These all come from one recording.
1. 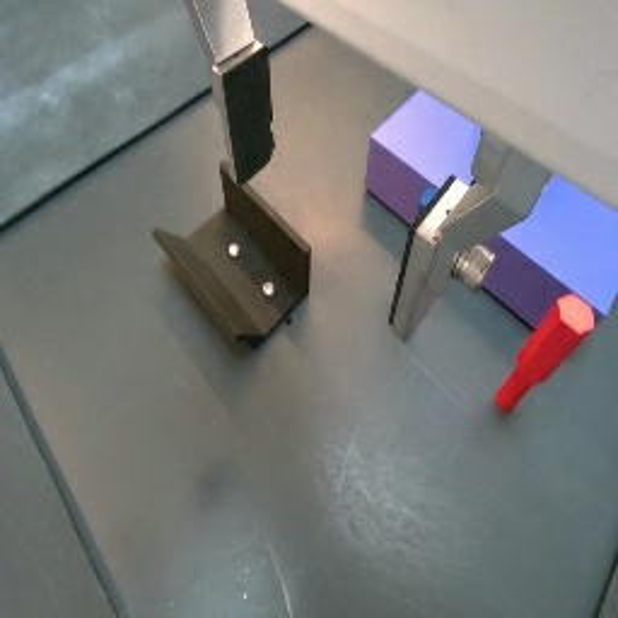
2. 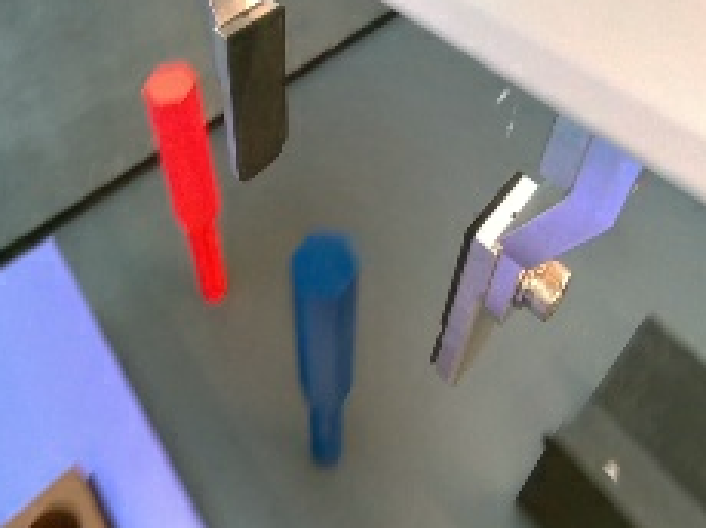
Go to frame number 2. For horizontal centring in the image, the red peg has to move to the right.
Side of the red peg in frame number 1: right.
